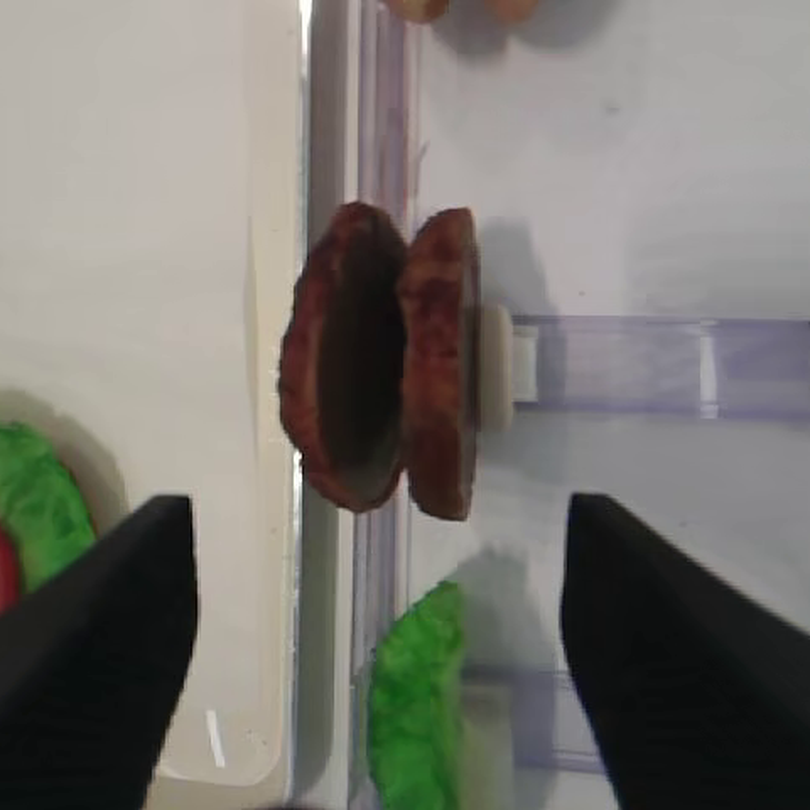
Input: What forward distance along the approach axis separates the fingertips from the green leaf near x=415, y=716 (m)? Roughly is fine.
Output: 0.11 metres forward.
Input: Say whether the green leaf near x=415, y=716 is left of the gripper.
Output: no
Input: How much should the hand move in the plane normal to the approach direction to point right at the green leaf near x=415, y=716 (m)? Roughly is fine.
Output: 0.01 metres right; 0.14 metres down.
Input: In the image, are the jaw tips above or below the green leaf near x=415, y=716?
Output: Above.
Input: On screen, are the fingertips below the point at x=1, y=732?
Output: No.
